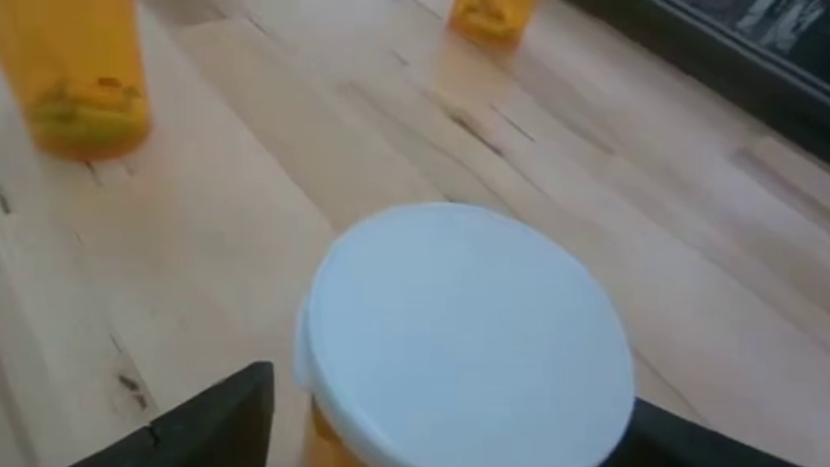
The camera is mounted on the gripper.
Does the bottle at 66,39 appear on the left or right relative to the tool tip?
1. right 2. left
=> 2.
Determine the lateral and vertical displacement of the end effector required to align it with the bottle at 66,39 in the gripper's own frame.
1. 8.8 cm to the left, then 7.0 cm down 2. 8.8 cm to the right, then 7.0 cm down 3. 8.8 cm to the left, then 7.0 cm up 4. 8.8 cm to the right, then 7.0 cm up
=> 3.
